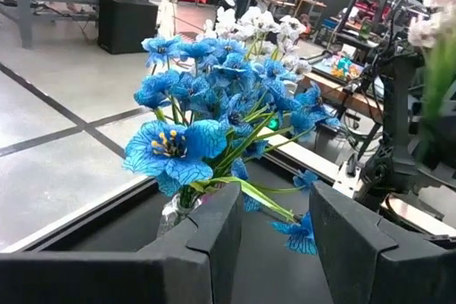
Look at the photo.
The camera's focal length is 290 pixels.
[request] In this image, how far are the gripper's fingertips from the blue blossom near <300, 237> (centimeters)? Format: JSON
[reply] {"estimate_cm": 3.3}
